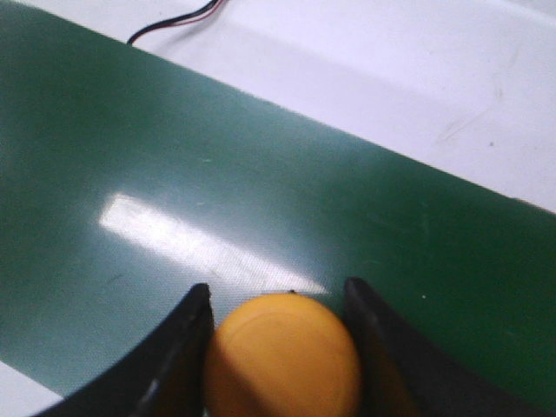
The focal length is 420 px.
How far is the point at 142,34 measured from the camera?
0.915ft

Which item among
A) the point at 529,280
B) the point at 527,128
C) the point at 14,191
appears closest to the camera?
the point at 529,280

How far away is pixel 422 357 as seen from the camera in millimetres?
77

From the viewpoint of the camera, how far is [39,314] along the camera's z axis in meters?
0.169

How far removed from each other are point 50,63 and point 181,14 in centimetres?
11.0

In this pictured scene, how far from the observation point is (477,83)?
258 mm

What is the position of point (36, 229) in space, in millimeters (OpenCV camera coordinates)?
(-101, 13, 178)

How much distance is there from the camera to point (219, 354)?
3.74 inches

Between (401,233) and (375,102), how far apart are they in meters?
0.117

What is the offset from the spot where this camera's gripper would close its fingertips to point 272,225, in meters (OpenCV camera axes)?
(-0.004, -0.021, 0.055)

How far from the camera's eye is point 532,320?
6.22 inches

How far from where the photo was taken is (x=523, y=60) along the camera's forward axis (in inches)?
10.24

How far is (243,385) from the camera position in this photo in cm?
9.0

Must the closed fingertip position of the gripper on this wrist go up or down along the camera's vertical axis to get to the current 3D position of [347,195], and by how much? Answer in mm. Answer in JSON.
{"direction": "up", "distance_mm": 33}

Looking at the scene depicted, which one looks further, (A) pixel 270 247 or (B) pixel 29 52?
(B) pixel 29 52

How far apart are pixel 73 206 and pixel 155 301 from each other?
5.4 centimetres

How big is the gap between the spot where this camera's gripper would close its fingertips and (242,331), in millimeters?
24

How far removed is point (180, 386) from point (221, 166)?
0.112 metres

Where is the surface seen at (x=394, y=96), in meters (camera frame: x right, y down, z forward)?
(0.069, -0.062, 0.259)

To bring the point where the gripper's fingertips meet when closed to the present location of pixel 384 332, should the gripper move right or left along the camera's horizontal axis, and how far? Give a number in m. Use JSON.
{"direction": "right", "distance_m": 0.020}

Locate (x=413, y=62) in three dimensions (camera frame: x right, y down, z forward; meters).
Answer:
(0.082, -0.084, 0.264)

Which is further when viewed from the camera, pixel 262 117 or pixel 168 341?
pixel 262 117

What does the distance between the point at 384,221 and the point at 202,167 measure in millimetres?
79

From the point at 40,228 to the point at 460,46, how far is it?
0.252 metres

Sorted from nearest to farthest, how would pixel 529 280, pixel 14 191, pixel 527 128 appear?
pixel 529 280
pixel 14 191
pixel 527 128

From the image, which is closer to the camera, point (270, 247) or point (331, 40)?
point (270, 247)

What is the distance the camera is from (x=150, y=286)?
6.68 inches
